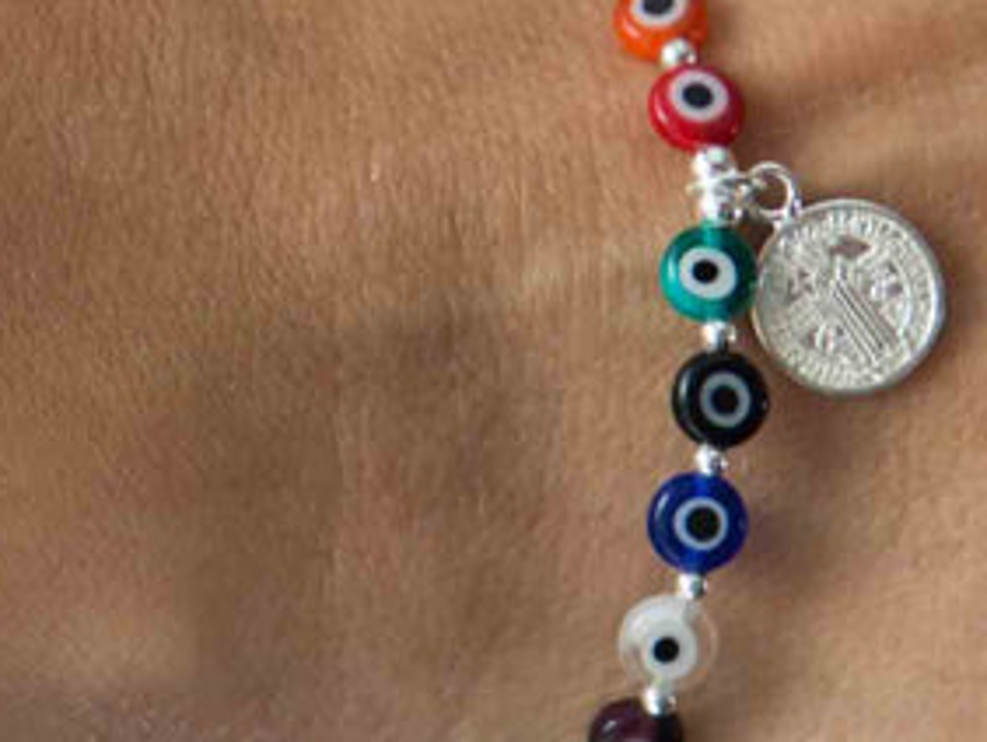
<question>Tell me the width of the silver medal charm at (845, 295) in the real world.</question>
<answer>1.2 centimetres</answer>
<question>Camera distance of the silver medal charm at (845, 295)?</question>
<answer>29.1 centimetres</answer>
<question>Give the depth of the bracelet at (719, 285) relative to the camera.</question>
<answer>28.7 centimetres</answer>
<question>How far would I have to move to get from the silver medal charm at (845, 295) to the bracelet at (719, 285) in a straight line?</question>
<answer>0.9 centimetres</answer>
